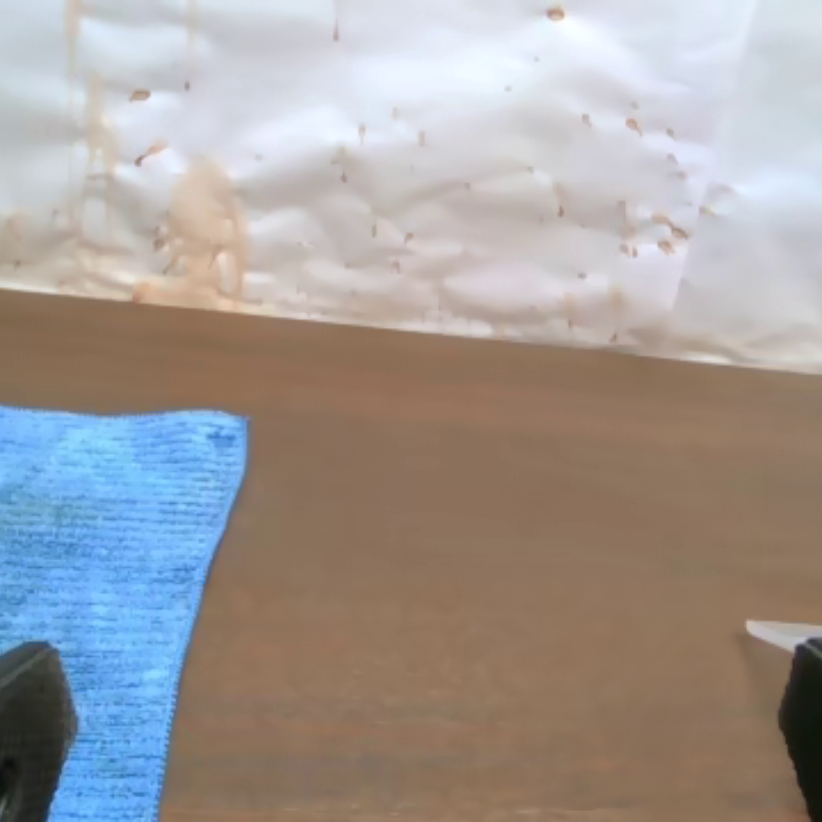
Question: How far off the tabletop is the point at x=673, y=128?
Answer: Roughly 18.5 cm

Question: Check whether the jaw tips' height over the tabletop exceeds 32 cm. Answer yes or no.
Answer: No

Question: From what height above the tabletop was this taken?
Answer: Roughly 25.0 cm

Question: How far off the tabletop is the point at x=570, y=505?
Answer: Roughly 0.0 cm

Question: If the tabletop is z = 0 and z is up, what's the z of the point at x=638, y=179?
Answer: Roughly 14.4 cm

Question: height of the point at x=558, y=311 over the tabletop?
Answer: Roughly 3.0 cm

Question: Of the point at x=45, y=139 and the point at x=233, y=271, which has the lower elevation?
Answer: The point at x=233, y=271

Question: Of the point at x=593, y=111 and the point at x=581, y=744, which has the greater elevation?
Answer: The point at x=593, y=111

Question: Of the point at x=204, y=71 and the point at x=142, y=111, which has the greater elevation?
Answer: The point at x=204, y=71

